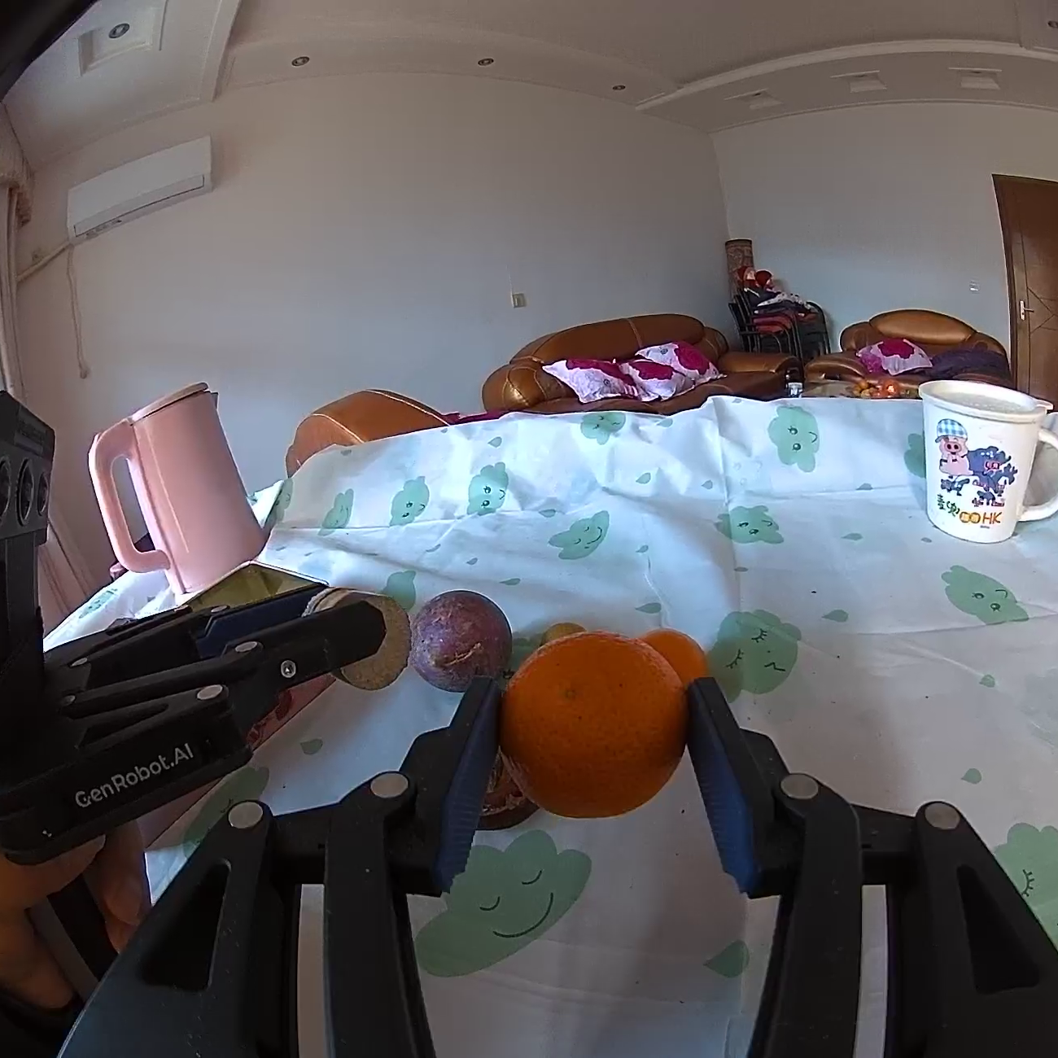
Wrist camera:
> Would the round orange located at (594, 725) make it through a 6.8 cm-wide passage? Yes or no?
yes
